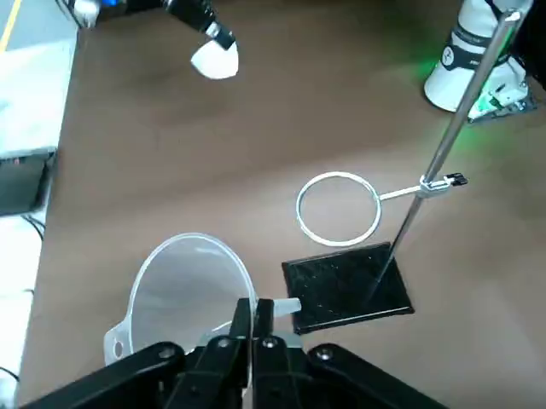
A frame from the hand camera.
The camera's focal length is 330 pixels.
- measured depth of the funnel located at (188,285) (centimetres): 20.9
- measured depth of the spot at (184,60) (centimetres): 95.9
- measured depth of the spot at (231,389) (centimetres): 10.9
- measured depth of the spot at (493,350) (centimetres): 52.5
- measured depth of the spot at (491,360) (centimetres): 51.9
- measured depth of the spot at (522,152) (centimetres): 69.4
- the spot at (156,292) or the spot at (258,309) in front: spot at (258,309)
